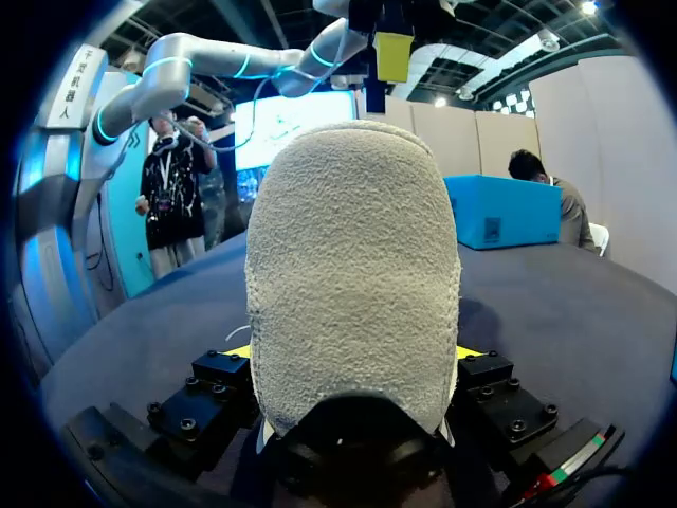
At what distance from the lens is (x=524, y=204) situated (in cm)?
35.5

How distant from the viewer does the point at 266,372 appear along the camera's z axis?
0.205 feet

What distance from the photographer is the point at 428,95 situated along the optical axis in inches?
154.27

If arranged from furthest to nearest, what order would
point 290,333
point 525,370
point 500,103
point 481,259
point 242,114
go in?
1. point 500,103
2. point 242,114
3. point 481,259
4. point 525,370
5. point 290,333

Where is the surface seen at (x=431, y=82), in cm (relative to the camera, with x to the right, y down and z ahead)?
(181.4, -416.4, 374.2)

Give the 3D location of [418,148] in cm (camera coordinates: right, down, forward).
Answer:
(2.4, -4.1, 7.2)

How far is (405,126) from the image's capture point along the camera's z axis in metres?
1.915

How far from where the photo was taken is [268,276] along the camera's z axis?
0.218 feet

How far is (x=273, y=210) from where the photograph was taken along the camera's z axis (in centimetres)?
6.7

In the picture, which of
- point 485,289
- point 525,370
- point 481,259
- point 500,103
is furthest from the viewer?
point 500,103

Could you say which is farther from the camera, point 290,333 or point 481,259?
point 481,259

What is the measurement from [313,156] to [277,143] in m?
1.908

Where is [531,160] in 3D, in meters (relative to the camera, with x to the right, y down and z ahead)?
(0.870, -0.488, 0.747)

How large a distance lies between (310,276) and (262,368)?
1.41 inches

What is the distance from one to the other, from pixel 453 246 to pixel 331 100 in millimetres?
2018

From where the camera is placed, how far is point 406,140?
71 millimetres

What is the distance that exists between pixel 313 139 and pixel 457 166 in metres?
2.508

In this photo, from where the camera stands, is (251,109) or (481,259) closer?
(481,259)

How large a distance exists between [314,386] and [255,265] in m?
0.043

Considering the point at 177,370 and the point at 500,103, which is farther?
the point at 500,103

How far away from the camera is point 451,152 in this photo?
2033mm

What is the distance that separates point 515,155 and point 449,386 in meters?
1.245

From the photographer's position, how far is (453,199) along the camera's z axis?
1.431 ft
